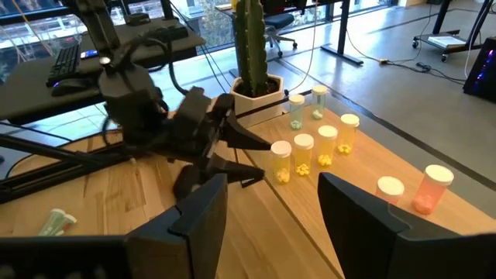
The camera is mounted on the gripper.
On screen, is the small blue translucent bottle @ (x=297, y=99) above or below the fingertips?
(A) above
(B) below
(A)
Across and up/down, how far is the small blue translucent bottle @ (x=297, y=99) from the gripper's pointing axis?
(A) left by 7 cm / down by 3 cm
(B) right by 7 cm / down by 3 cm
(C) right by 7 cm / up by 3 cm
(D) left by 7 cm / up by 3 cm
(B)
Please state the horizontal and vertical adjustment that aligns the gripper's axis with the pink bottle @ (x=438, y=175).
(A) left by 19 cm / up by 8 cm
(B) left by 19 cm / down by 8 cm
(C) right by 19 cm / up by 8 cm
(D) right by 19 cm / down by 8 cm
(D)
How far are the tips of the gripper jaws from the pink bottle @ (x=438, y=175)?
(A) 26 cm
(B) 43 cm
(A)
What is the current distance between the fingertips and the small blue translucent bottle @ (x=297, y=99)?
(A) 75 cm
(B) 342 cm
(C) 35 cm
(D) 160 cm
(C)
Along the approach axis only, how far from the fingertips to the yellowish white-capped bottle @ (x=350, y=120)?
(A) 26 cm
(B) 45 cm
(A)
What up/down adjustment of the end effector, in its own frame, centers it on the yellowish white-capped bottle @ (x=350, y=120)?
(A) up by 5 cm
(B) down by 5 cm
(B)
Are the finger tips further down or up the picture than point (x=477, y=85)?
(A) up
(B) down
(B)
